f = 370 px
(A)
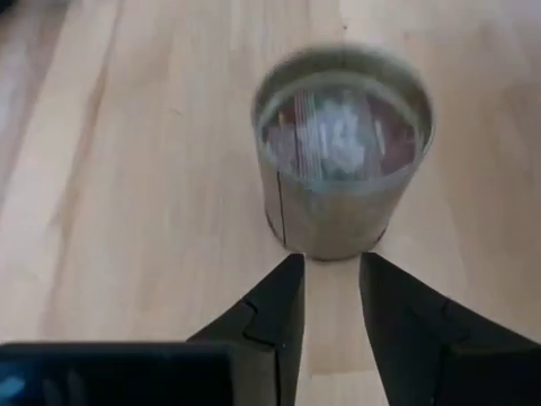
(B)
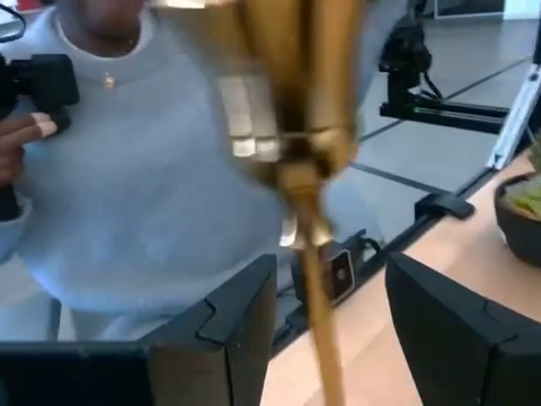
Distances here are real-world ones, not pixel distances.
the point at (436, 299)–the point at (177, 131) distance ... 0.339 m
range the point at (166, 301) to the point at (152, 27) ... 0.277 m
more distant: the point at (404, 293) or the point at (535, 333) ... the point at (404, 293)
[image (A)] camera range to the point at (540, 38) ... 0.280 m
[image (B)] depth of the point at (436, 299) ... 0.073 m
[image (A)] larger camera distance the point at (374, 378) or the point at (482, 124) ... the point at (482, 124)
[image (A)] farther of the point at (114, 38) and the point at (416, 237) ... the point at (114, 38)
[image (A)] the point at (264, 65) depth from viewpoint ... 0.286 m
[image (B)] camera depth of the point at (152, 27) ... 0.360 m
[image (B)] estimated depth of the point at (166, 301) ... 0.399 m
